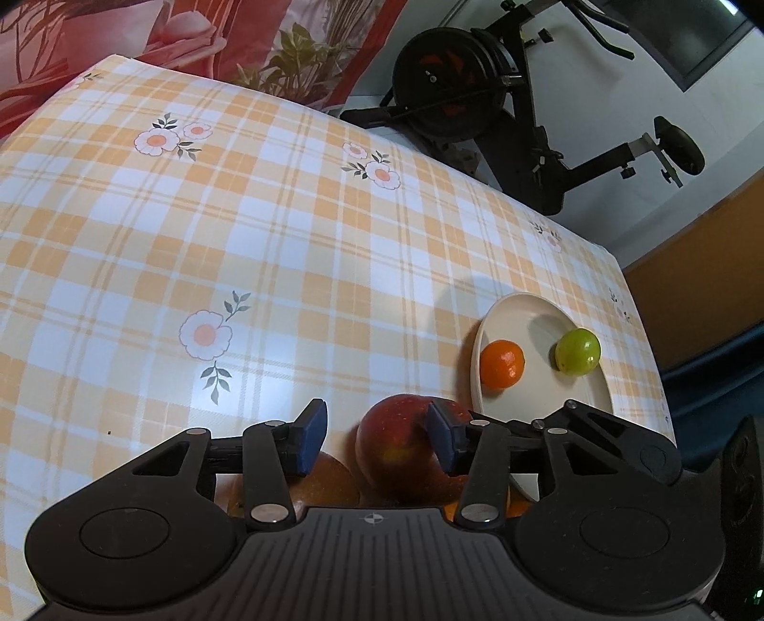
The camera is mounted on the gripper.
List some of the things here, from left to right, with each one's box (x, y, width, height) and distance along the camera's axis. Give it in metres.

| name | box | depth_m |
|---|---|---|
| black exercise bike | [340, 0, 365, 215] | 1.052 |
| red apple | [355, 394, 116, 110] | 0.148 |
| white plate | [471, 292, 142, 208] | 0.314 |
| orange fruit | [479, 340, 46, 50] | 0.240 |
| green lime | [555, 328, 46, 48] | 0.287 |

